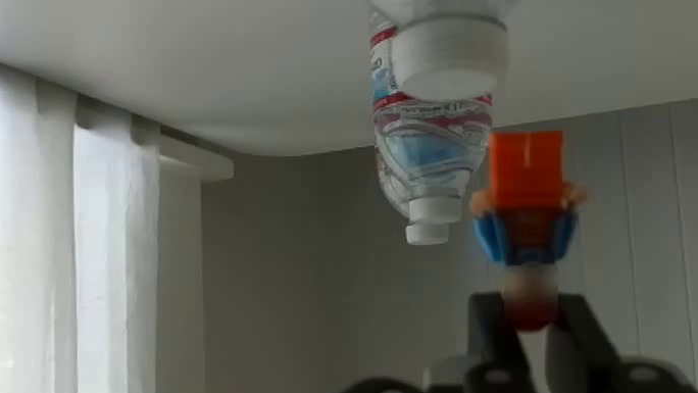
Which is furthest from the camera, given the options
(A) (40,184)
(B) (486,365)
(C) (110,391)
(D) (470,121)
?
(C) (110,391)

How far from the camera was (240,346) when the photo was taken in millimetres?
1139

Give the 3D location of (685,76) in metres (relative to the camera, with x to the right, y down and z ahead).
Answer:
(0.339, -0.121, 0.745)

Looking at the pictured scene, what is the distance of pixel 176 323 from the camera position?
36.01 inches

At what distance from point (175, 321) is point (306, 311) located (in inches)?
16.87

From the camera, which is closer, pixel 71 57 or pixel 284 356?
pixel 71 57

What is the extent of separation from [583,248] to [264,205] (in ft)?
1.706

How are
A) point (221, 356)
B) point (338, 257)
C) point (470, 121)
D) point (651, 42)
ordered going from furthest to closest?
1. point (338, 257)
2. point (221, 356)
3. point (651, 42)
4. point (470, 121)

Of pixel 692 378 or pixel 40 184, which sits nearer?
pixel 40 184

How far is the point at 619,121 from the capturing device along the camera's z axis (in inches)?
46.55

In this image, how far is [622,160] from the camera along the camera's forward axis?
1172mm

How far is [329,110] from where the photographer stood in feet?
2.791

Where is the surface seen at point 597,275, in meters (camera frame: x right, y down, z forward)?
(0.400, 0.127, 1.176)

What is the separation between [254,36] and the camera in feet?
2.115

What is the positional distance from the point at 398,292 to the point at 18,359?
0.720 meters

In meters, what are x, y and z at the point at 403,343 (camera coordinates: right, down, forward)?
(0.096, 0.259, 1.297)

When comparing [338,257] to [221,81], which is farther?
[338,257]

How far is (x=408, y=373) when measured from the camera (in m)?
1.291

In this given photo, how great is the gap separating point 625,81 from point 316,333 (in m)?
0.762

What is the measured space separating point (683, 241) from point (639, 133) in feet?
0.602

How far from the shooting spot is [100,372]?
2.663 feet

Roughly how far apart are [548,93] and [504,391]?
0.715 metres

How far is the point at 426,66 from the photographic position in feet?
0.574
